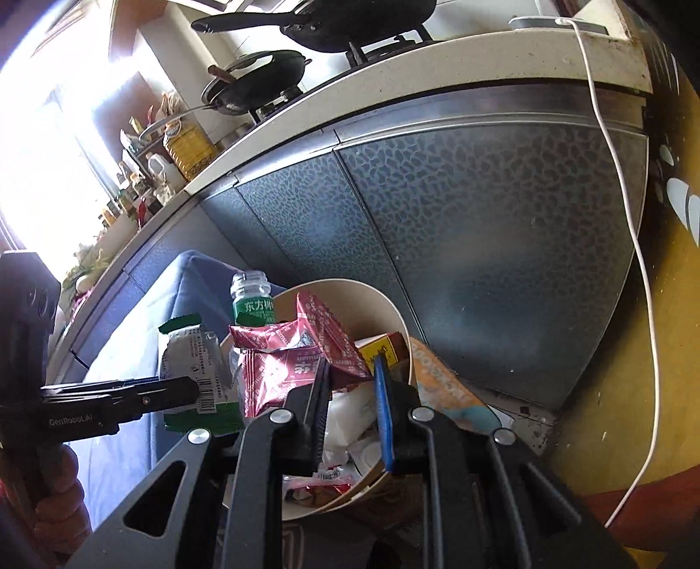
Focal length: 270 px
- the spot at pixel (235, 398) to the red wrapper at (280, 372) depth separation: 0.034 meters.
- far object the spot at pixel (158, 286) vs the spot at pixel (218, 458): The spot at pixel (158, 286).
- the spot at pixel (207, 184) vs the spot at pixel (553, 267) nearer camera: The spot at pixel (553, 267).
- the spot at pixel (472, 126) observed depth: 0.196 meters.
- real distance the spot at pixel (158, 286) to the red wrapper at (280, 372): 0.395 meters.
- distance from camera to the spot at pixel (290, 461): 0.065 meters.
